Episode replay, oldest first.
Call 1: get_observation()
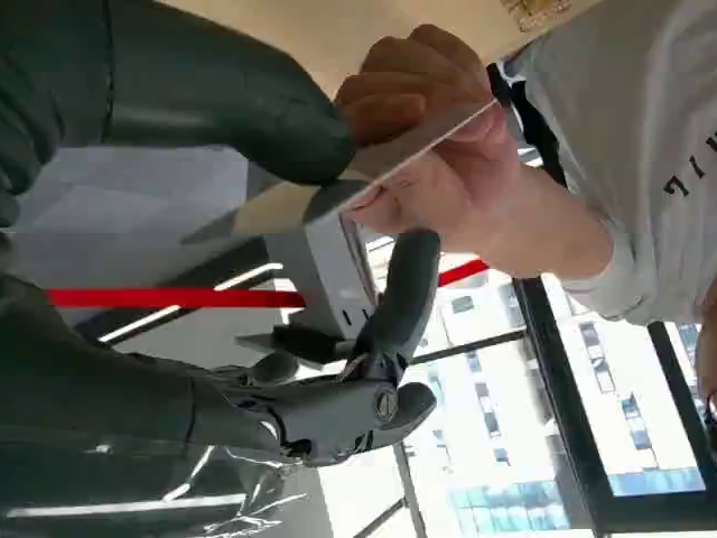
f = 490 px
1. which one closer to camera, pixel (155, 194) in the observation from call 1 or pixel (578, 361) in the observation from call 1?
pixel (155, 194) in the observation from call 1
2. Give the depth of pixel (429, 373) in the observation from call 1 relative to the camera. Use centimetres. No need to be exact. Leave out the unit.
406
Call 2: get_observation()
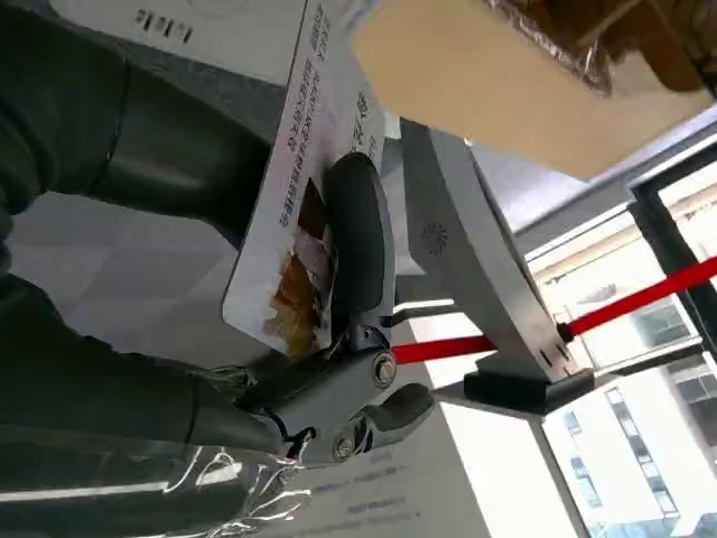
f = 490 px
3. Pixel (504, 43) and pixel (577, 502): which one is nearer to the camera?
pixel (504, 43)
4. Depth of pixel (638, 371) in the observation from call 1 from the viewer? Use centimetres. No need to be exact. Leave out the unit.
321
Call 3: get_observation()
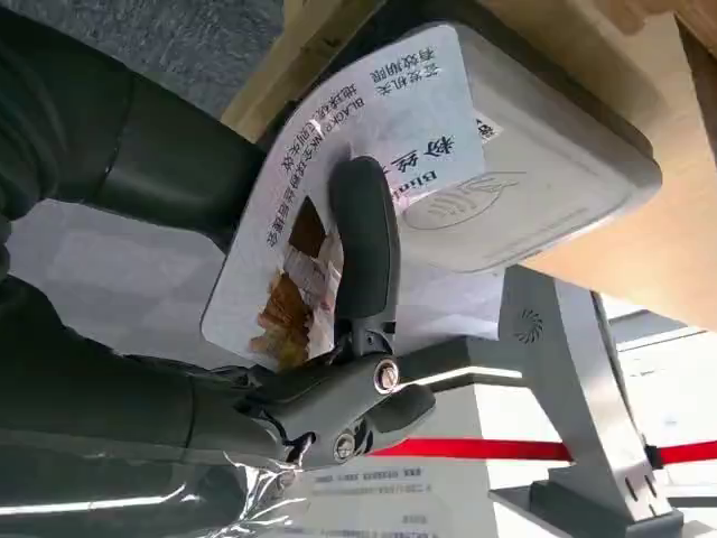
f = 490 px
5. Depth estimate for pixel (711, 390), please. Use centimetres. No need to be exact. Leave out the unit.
329
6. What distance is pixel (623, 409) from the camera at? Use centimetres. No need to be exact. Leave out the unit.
126
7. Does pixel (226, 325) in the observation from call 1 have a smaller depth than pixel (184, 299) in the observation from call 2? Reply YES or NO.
NO
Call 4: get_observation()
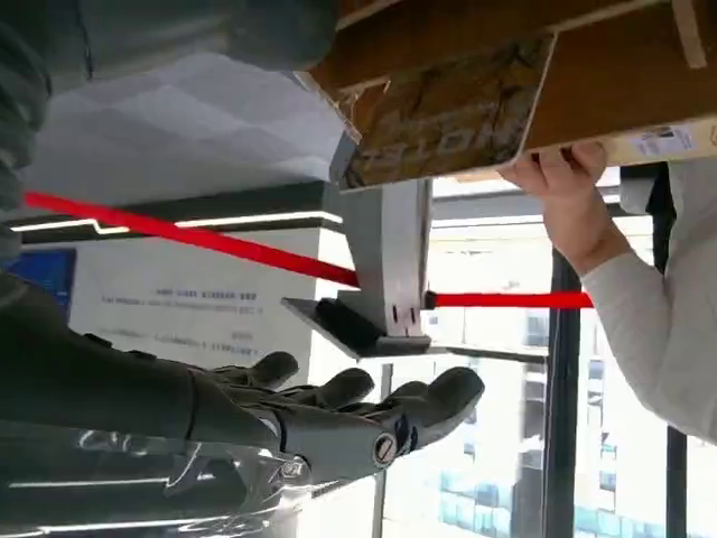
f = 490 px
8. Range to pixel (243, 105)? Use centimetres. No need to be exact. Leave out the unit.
228
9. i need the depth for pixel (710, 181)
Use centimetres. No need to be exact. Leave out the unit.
75
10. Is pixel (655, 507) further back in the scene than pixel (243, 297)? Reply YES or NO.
NO
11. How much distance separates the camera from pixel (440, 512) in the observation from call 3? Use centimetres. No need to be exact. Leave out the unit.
326
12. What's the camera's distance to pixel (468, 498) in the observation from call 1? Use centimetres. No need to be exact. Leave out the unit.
379
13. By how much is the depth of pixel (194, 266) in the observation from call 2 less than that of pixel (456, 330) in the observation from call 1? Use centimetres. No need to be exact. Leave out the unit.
171
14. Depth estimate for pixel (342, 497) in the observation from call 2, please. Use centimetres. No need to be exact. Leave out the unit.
376
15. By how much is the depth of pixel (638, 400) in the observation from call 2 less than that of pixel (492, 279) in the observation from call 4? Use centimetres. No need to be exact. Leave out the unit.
59
